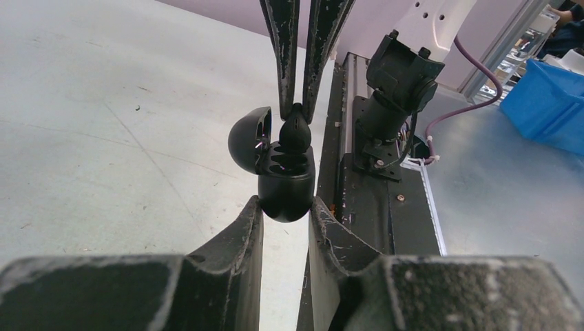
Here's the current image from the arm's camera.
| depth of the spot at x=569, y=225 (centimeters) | 44 |
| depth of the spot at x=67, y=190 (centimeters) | 28 |
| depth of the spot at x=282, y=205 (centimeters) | 12 |
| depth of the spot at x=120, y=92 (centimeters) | 40 |
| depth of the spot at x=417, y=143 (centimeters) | 49 |
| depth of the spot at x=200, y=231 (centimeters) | 29 |
